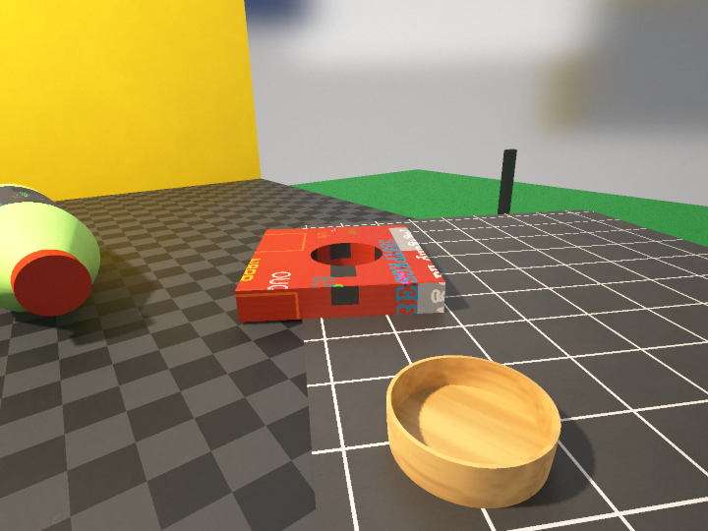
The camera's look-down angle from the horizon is 20 degrees.
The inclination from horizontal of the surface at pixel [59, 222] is 42 degrees.
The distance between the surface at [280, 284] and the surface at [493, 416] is 12.1 cm.
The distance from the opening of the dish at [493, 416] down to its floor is 1.2 cm.
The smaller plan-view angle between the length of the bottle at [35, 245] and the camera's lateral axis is 46 degrees.
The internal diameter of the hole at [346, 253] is 4.6 cm.
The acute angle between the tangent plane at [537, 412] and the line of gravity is 3 degrees.
